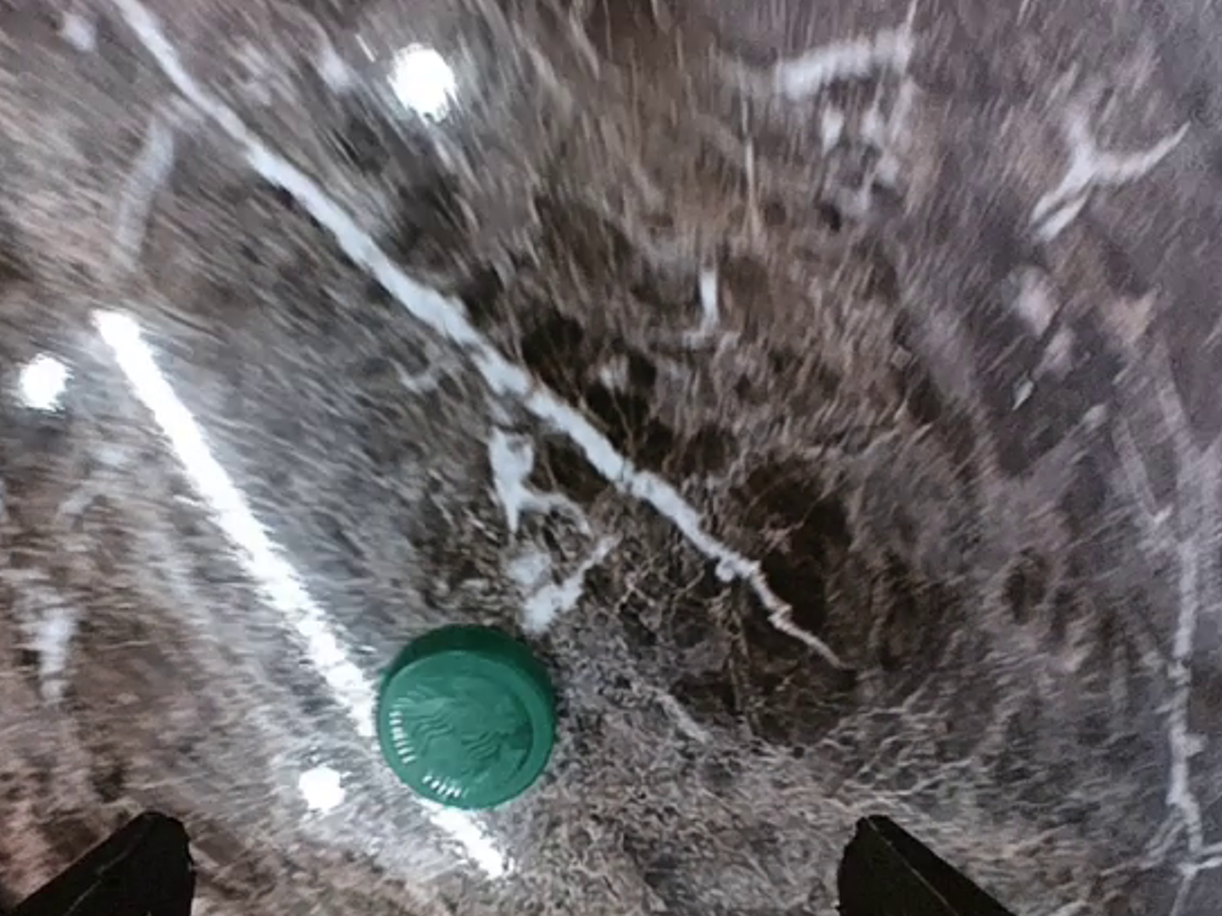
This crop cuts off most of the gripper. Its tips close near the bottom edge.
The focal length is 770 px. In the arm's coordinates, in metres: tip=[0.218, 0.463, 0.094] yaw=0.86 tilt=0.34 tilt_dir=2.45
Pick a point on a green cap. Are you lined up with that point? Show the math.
Green cap: at (469, 716)
Going straight down, the gripper lands at: (518, 698)
Gap right in the image: about -0.010 m
Gap up in the image: about -0.003 m
Image right, in the arm's axes = (cos(yaw), sin(yaw)) = (cos(0.86), sin(0.86)) = (0.652, 0.758)
Image up, in the arm's axes = (-sin(yaw), cos(yaw)) = (-0.758, 0.652)
Move = gap right * image right + gap up * image up = -0.010 * (0.652, 0.758) + (-0.003) * (-0.758, 0.652) = (-0.004, -0.010) m
Target = tip + move = (0.218, 0.463) + (-0.004, -0.010) = (0.214, 0.453) m
Distance to move = sqrt((-0.004)^2 + (-0.010)^2) = 0.011 m
Lined up (within 0.02 m)? 0.011 < 0.02, so yes
